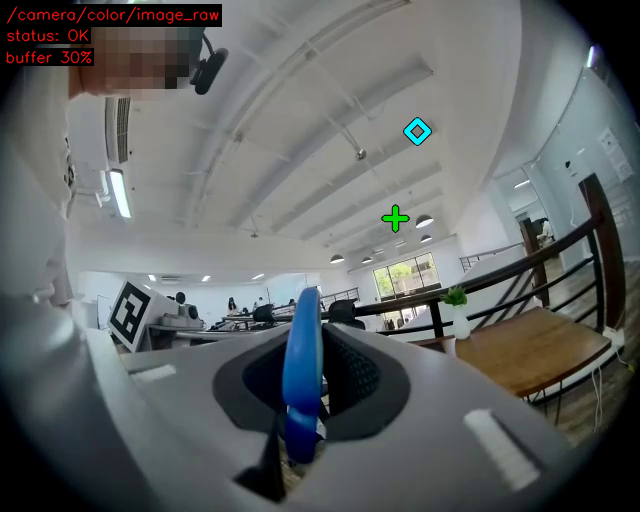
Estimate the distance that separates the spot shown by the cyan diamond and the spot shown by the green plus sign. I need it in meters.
3.44

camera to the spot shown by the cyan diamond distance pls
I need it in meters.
2.40

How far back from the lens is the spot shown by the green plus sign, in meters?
5.46

